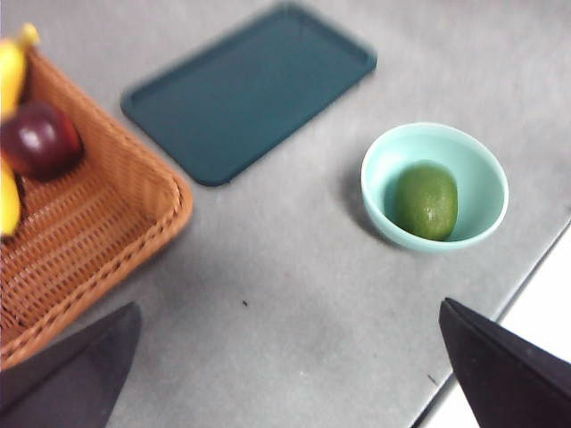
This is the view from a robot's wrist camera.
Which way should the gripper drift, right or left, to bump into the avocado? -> right
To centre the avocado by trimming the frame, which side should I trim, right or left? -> left
